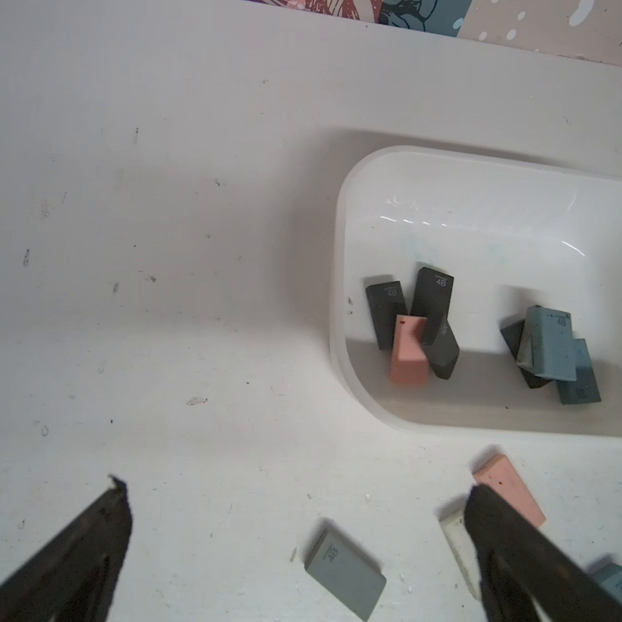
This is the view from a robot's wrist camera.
From the camera's view, does the black eraser near x=386, y=303 sit to the right or to the left of the blue eraser near x=580, y=392?
left

In this photo, which way must the black eraser near x=386, y=303 travel vertically to reach the speckled grey eraser near x=349, y=577: up or down?
down

To bring the speckled grey eraser near x=349, y=577 to the blue eraser near x=580, y=392, should the robot move it toward the left or the right side of the image?
right

Picture-wise, does getting the speckled grey eraser near x=349, y=577 to the blue eraser near x=580, y=392 require moving it down or up?
up

